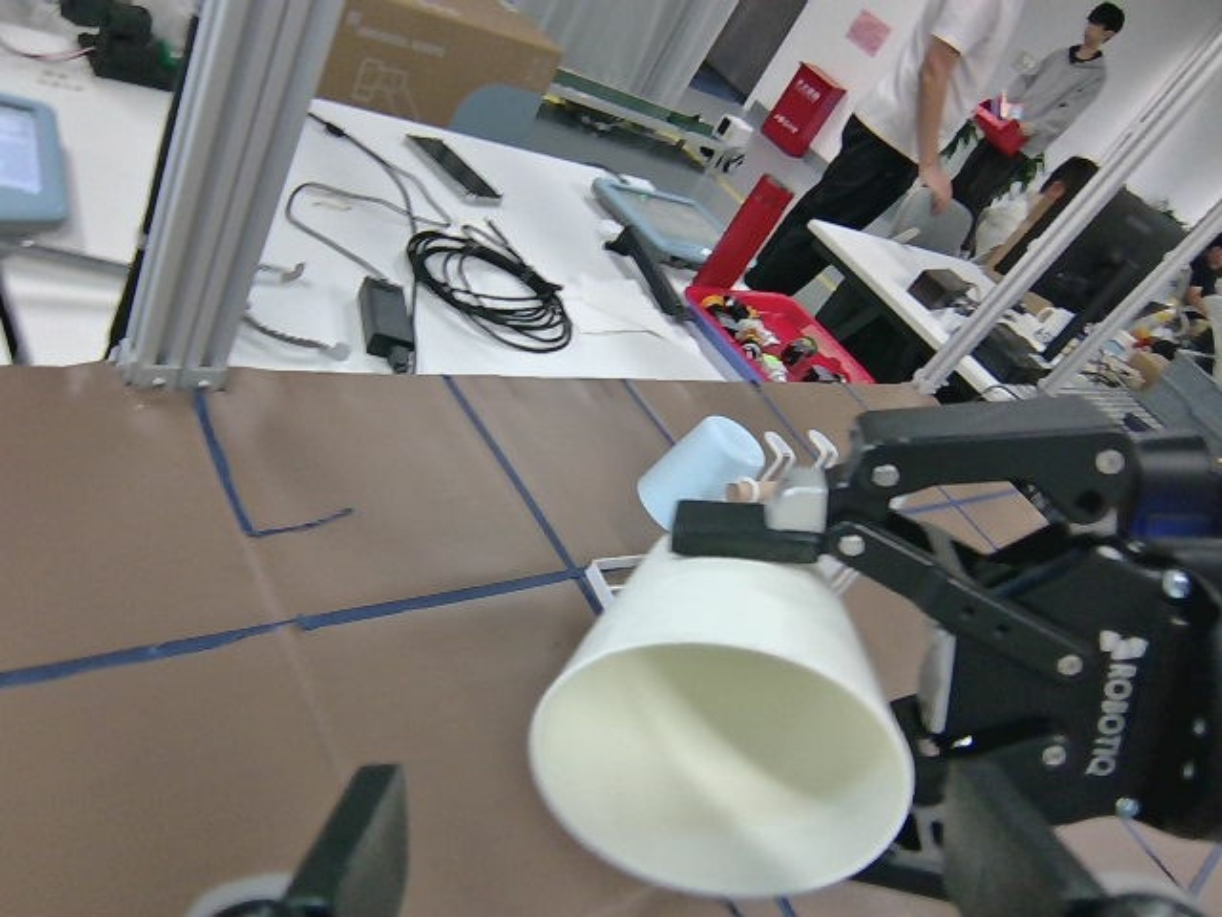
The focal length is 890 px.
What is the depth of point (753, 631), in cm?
19.9
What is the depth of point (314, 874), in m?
0.112
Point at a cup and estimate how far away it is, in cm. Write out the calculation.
Location: (718, 746)
Opposite edges: (638, 876), (839, 601)
Apparent size = √((839 - 638)² + (876 - 601)²) = 341 px
Real size ≈ 8.6 cm
Depth = focal length · real size / apparent size = 890 · 8.6 / 341 = 22.4 cm
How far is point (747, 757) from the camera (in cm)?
23.5
